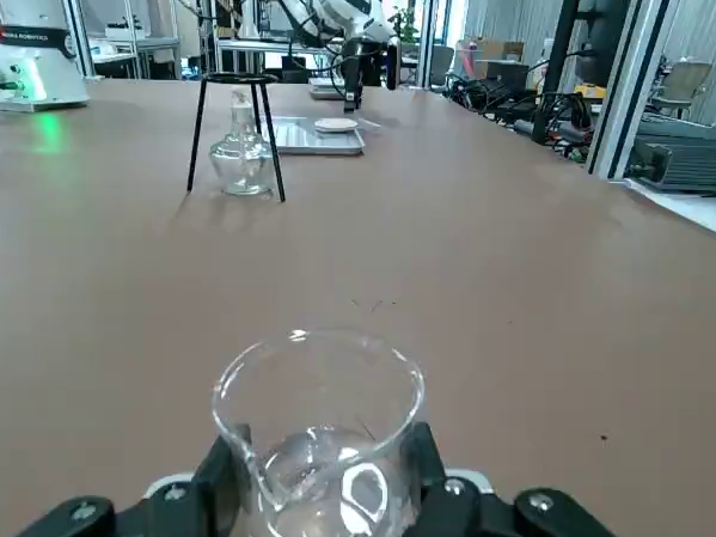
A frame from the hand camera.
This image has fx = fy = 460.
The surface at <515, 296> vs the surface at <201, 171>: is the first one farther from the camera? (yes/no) no
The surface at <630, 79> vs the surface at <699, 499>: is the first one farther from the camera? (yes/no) yes
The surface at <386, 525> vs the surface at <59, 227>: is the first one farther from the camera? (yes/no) no
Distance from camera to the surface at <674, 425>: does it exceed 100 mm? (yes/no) yes
